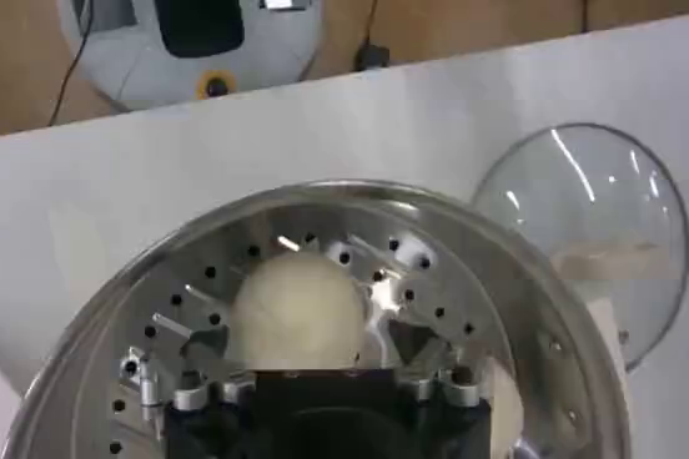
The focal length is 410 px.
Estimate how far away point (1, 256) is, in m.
0.351
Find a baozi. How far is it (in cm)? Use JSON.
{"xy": [296, 306], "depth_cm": 20.5}
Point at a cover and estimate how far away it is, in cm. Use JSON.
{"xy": [589, 223], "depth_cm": 46.1}
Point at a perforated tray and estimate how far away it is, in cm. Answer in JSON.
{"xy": [171, 312], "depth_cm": 23.4}
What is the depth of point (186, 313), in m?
0.236
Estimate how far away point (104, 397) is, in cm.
22.8
